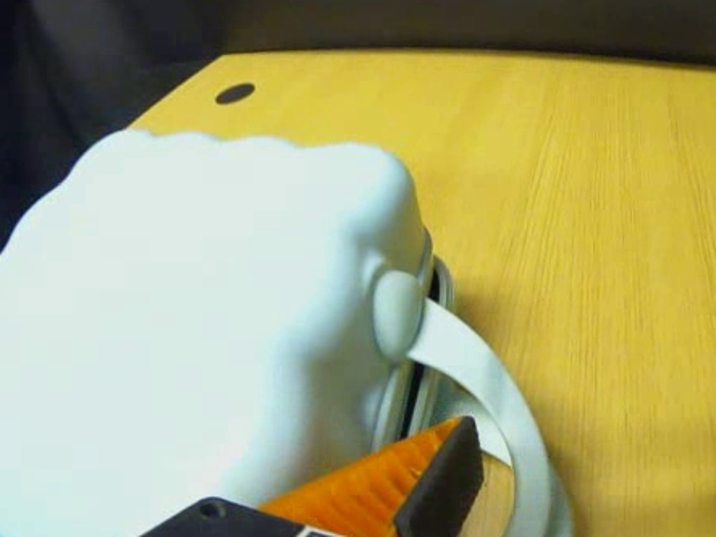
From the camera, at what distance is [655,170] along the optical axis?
0.356 metres

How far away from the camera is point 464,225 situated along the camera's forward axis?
0.366 m

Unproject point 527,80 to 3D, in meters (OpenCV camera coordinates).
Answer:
(0.173, -0.234, 0.508)

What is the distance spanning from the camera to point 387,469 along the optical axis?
13.0 centimetres

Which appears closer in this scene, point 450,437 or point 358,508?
point 358,508

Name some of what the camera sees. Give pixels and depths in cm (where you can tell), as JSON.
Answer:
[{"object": "white suitcase", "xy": [172, 343]}, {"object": "white handle", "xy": [530, 473]}, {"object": "wooden table", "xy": [697, 262], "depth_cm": 28.0}]

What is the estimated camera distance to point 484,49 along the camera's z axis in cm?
57.1

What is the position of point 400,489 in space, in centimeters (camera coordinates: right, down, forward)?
(0.4, 6.1, 12.0)

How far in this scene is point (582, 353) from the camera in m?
0.265

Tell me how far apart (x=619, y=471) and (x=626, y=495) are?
0.015 metres

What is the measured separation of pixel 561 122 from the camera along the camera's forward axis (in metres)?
0.434

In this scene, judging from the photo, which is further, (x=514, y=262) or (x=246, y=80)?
(x=246, y=80)

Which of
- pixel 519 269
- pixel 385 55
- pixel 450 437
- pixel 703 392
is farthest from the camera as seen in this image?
pixel 385 55

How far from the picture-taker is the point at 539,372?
265 mm

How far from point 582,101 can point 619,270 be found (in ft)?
0.837

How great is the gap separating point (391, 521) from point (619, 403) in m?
0.185

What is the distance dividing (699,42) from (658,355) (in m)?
0.453

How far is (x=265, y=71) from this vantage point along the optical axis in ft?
2.198
